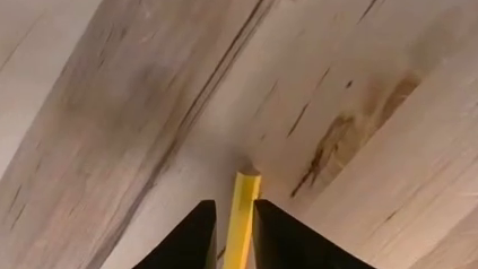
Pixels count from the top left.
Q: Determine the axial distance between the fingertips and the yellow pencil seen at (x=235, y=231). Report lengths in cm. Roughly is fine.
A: 1
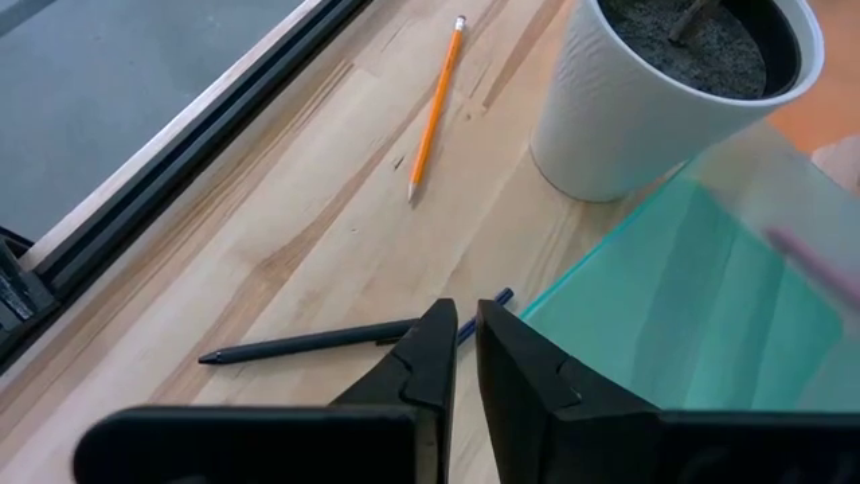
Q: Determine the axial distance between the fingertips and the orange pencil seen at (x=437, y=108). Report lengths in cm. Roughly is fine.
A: 26
